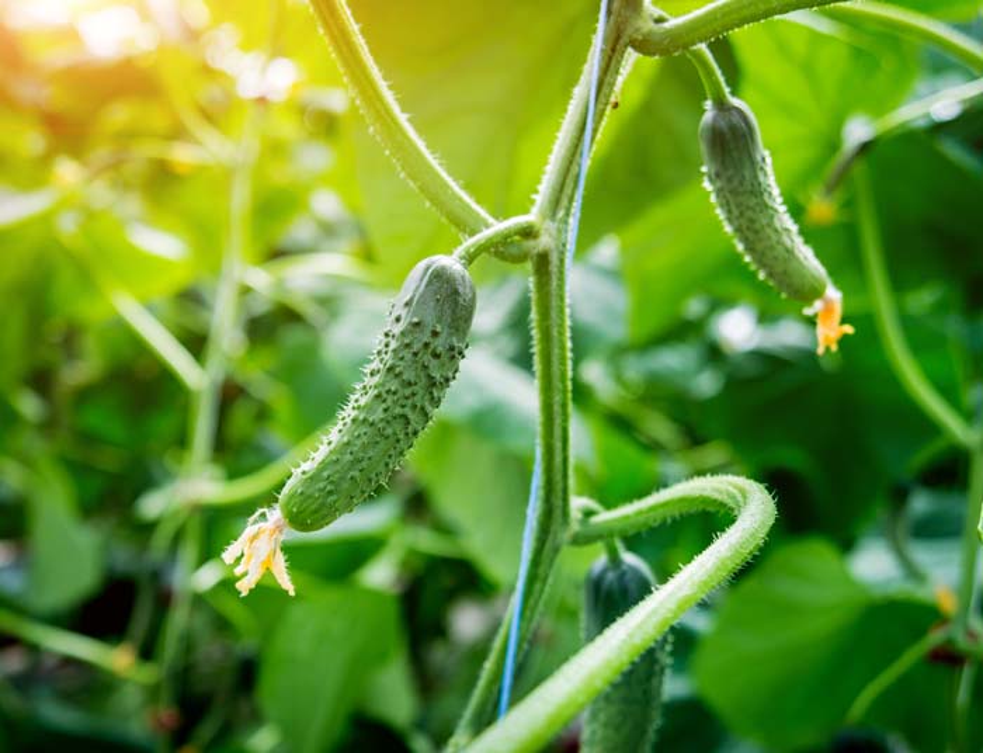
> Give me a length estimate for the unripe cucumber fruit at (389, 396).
7.6 cm
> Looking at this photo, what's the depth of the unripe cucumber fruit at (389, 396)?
41.4 cm
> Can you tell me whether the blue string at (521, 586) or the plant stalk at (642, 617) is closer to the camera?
the plant stalk
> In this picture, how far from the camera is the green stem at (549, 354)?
45.6 cm
